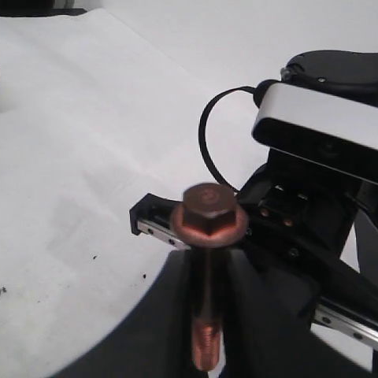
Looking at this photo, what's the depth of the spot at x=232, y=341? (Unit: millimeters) Approx. 91 millimeters
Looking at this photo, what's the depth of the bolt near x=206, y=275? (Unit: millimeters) Approx. 102 millimeters
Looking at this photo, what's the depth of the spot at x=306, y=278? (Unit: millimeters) Approx. 174 millimeters
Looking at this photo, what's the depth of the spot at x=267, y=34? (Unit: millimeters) Approx. 659 millimeters
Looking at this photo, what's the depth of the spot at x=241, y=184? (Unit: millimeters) Approx. 525 millimeters
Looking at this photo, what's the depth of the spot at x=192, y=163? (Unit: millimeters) Approx. 502 millimeters
